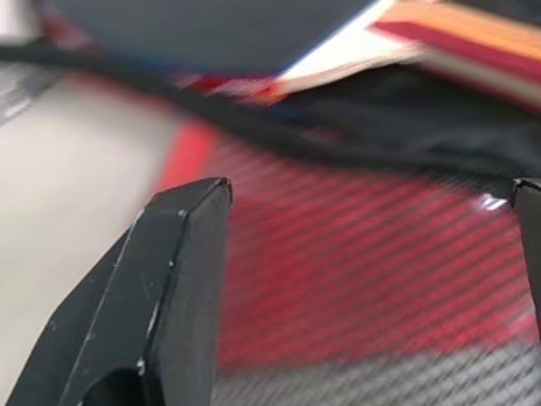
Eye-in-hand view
### depth from camera for the spot at pixel (495, 63)
Tell me briefly.
About 20.0 cm from the camera.

### Let me know the depth of the spot at pixel (234, 32). Answer in a sentence.
The camera is 23.3 cm from the spot at pixel (234, 32).

### Guess how far the spot at pixel (51, 110) is from the lens. Answer in a sentence.
The depth is 22.5 cm.

### What's the distance to the spot at pixel (170, 89) from the camera position? Answer in a sentence.
The spot at pixel (170, 89) sits about 21.0 cm away.

### How much is the distance from the spot at pixel (504, 125) to the spot at pixel (170, 89)? Tell me briefly.
Somewhere around 10.8 cm.

